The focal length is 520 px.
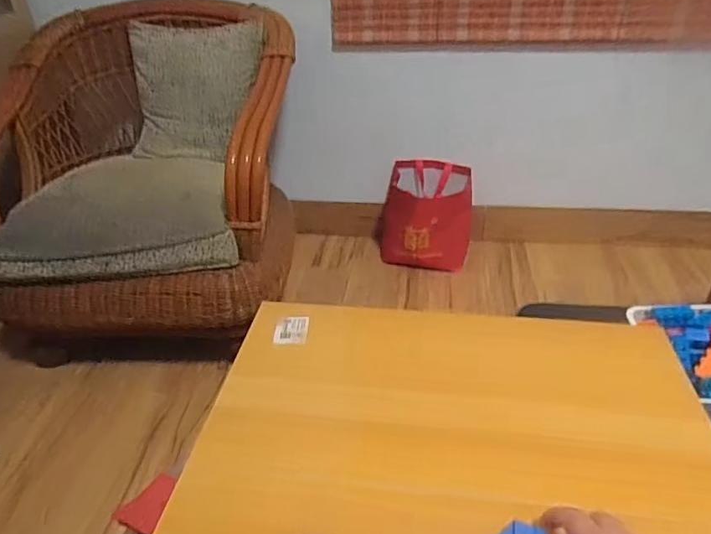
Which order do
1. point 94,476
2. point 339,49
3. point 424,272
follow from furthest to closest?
point 424,272 → point 339,49 → point 94,476

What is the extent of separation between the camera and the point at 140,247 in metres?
1.178

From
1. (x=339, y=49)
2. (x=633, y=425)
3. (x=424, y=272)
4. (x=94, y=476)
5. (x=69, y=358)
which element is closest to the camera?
(x=633, y=425)

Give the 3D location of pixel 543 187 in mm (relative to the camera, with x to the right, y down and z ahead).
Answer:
(663, -283, 1835)

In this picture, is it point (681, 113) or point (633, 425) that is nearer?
point (633, 425)

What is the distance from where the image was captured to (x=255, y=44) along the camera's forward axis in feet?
4.721

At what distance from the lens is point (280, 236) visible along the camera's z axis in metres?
1.456

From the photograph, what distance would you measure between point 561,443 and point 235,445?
46.4cm

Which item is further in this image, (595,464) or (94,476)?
(94,476)

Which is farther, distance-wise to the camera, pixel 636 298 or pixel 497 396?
pixel 636 298

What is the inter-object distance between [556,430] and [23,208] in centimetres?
122.5

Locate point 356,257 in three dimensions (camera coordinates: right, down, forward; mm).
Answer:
(1, -35, 1863)

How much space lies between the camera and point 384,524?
29.30 inches

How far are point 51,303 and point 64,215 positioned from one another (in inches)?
8.15

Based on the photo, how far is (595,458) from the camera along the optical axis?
74.2cm

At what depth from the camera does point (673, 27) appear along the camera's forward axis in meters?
1.512

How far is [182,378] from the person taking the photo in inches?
54.82

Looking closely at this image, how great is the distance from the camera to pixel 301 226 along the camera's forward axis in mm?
1785

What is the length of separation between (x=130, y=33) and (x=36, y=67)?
28.4 centimetres

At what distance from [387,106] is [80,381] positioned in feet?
4.023

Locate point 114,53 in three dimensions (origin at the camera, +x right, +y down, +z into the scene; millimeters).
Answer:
(-767, -679, 1598)

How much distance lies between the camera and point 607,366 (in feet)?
2.479

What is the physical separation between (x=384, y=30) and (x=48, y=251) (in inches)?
44.15
